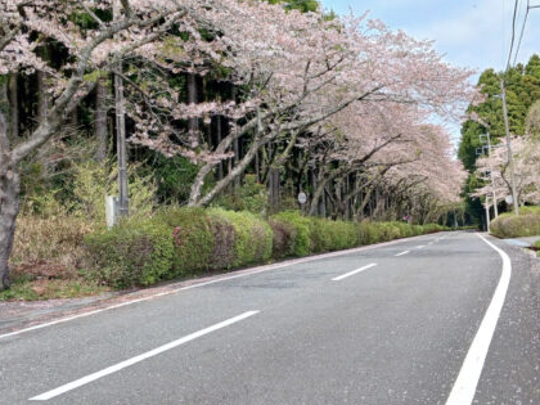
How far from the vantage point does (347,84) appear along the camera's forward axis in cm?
2131

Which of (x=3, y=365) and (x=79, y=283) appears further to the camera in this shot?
(x=79, y=283)

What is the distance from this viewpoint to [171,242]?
42.9 ft

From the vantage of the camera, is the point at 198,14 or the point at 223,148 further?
the point at 223,148

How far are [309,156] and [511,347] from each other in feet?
103

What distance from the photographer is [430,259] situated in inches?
645

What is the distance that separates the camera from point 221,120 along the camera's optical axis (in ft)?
105

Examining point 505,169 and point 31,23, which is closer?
point 31,23

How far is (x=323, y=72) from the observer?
64.9 feet

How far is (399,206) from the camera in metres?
73.4

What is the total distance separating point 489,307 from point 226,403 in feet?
15.3

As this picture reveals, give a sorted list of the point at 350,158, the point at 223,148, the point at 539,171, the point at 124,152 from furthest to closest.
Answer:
1. the point at 539,171
2. the point at 350,158
3. the point at 223,148
4. the point at 124,152

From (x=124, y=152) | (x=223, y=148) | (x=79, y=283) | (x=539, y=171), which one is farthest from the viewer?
(x=539, y=171)

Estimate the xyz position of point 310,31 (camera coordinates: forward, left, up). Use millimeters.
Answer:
(19913, -1296, 5527)

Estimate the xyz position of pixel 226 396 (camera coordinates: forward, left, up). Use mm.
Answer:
(4324, 302, -1345)

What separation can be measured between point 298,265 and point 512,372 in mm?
11464

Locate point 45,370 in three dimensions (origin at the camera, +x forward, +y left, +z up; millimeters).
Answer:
(5318, 1944, -1456)

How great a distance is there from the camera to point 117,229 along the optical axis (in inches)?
479

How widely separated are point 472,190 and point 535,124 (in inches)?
1721

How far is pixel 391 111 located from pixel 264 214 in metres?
8.95

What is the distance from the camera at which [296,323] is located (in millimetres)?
7093

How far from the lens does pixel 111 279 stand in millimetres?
11977

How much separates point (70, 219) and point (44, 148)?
13.1ft
